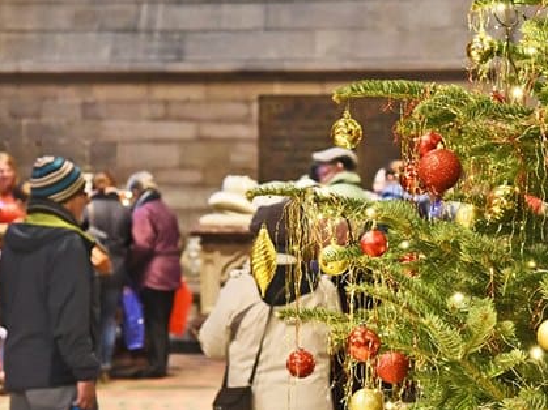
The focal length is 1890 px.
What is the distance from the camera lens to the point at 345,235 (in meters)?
5.50

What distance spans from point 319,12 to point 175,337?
466 centimetres

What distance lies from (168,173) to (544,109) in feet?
54.3

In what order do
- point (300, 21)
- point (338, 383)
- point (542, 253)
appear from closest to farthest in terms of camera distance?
point (542, 253) < point (338, 383) < point (300, 21)

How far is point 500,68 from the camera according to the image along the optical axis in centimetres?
371

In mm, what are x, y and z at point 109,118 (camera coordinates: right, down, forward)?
(-1727, -912, 19829)

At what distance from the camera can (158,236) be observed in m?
14.4

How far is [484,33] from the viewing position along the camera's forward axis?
145 inches

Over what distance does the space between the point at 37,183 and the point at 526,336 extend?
12.1 ft

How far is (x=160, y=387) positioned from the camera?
13818 millimetres

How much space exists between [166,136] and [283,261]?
45.2 feet

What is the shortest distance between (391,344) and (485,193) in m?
0.38

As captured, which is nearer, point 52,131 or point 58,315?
point 58,315

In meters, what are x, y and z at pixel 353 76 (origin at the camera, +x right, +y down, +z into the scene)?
(0.81, -1.30, 19.29)

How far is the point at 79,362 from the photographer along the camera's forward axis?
261 inches

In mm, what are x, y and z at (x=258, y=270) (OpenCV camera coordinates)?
(-50, 210, 6007)

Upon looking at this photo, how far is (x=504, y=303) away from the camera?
133 inches

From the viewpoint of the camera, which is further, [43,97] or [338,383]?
[43,97]

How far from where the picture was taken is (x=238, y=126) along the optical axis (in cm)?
1972

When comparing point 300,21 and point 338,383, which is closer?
point 338,383

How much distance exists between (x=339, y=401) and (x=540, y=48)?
2.99 metres

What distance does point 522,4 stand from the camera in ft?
11.5

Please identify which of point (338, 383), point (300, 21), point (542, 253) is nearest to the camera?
point (542, 253)
